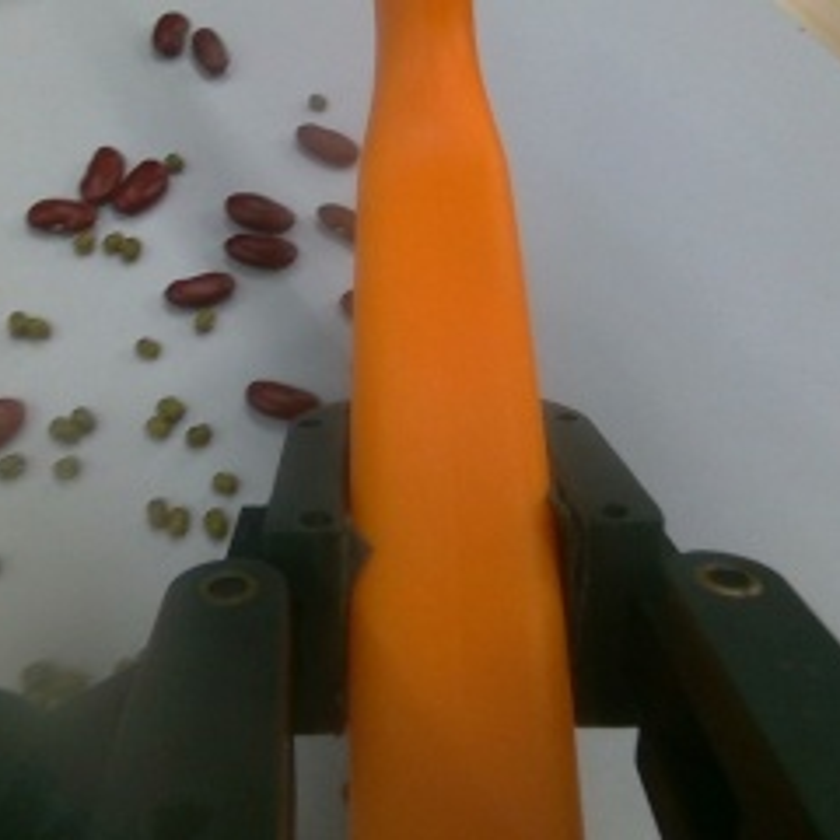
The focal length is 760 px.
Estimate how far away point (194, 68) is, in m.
0.198
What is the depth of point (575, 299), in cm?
18.4
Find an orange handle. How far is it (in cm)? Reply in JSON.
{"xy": [456, 701], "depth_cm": 7.1}
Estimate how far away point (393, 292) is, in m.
0.087
